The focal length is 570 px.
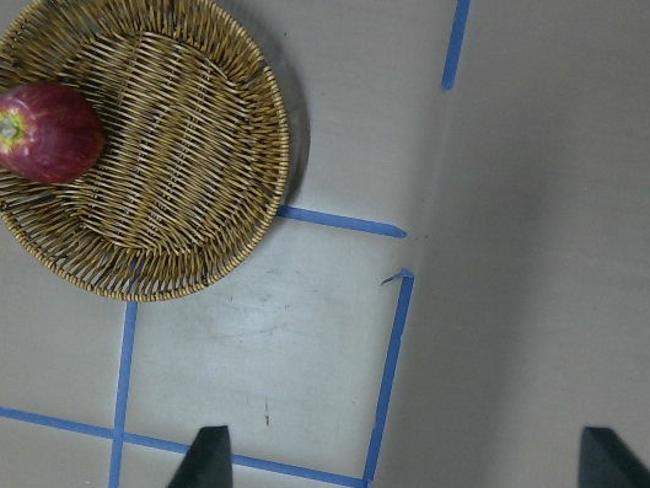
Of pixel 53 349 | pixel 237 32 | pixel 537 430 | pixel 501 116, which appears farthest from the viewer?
pixel 53 349

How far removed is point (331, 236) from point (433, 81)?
152 millimetres

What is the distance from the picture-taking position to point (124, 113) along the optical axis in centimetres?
48.4

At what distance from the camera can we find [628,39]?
0.442 metres

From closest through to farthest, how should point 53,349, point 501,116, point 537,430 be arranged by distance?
point 501,116 → point 537,430 → point 53,349

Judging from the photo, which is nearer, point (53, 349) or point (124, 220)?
point (124, 220)

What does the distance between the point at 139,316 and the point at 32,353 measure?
11.1 centimetres

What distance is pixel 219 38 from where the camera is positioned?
44.8cm

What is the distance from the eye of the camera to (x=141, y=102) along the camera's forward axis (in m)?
0.481

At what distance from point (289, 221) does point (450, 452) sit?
0.253 m

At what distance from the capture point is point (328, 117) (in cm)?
47.4

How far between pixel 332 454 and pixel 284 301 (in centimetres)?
14.9

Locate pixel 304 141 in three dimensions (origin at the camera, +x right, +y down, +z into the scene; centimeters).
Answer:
(-1.7, -8.5, 47.9)

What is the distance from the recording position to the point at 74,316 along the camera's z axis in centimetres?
52.4

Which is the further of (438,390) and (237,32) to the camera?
(438,390)

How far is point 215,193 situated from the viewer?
487 mm

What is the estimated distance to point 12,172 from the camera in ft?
1.427

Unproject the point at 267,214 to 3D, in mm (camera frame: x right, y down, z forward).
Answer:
(-45, -23, 452)

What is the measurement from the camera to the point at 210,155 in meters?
0.483

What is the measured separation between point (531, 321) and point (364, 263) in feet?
0.498

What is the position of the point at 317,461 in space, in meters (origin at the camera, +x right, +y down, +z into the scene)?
(-0.007, 0.201, 0.521)

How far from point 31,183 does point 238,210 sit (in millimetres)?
174

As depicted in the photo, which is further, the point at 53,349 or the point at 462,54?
the point at 53,349
